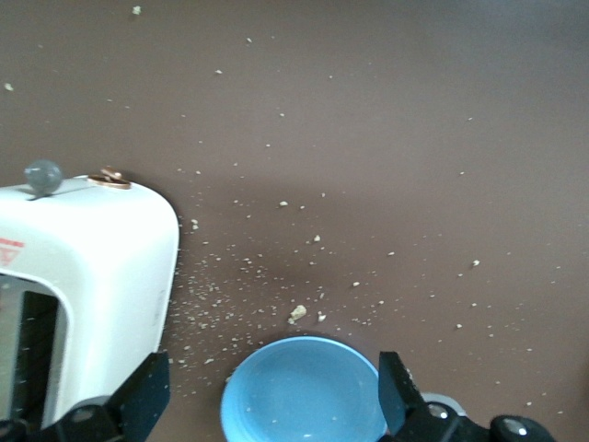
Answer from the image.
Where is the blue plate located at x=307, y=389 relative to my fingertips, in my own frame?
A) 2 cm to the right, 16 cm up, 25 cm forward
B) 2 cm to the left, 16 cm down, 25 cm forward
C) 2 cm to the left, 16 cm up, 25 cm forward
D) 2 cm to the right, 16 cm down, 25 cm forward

D) 2 cm to the right, 16 cm down, 25 cm forward

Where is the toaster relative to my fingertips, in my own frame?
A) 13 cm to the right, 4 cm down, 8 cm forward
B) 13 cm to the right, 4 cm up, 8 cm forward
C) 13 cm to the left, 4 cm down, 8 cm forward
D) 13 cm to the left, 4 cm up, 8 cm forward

D) 13 cm to the left, 4 cm up, 8 cm forward

